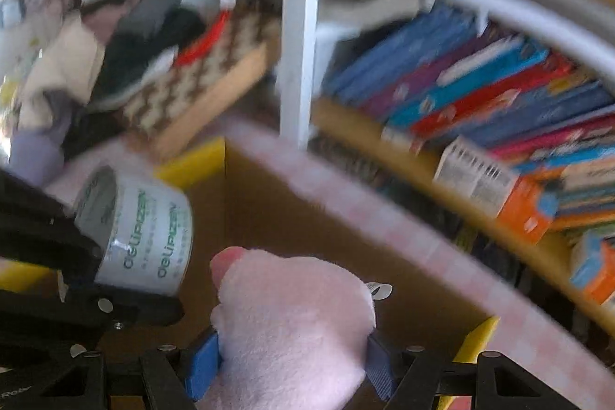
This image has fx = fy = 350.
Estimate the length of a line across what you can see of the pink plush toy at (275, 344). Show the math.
True size ≈ 5.4 cm
Endpoints: (219, 339), (366, 353)
Size in the image = √((366 − 219)² + (353 − 339)²) = 148 px
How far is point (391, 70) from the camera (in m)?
0.394
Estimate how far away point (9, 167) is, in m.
0.371
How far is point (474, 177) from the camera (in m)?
0.334
